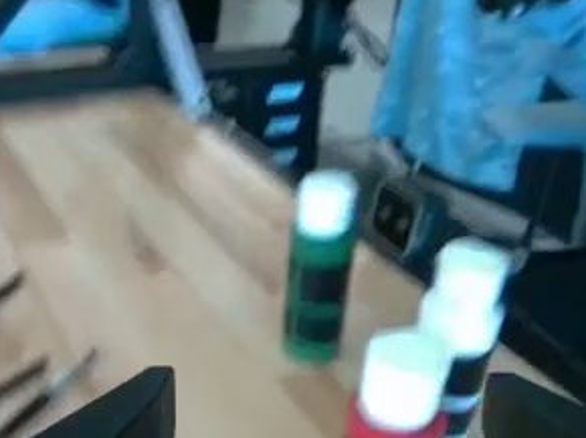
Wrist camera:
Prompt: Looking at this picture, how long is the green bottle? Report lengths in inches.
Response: 4.1

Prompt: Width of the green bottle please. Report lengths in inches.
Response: 1.2

